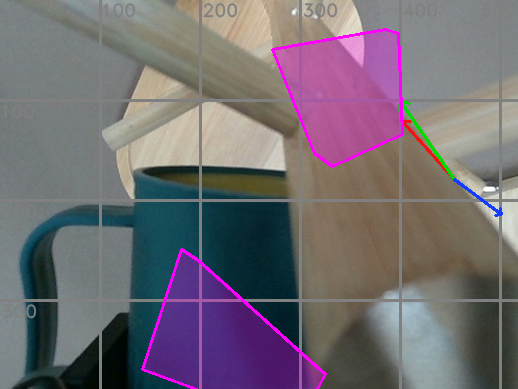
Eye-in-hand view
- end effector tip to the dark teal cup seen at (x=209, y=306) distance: 8 cm
